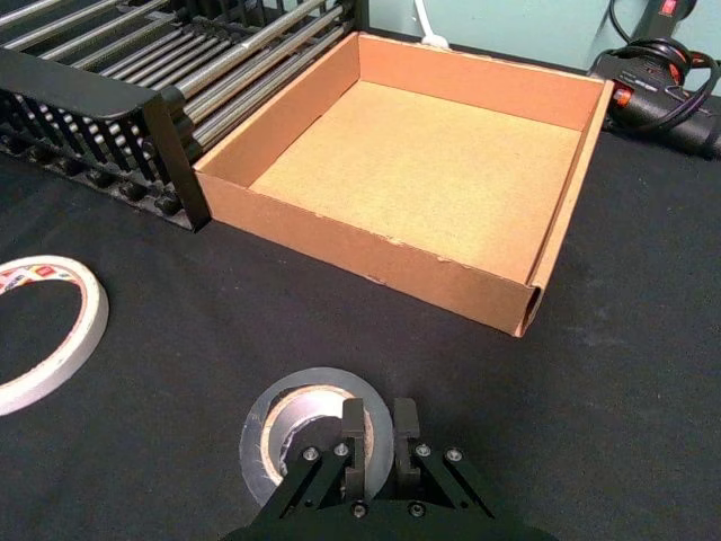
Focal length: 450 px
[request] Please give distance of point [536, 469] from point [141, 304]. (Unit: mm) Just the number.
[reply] 213
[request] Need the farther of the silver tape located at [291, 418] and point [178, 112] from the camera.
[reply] point [178, 112]
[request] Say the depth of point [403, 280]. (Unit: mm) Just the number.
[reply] 231
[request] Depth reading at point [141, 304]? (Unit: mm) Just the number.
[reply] 243
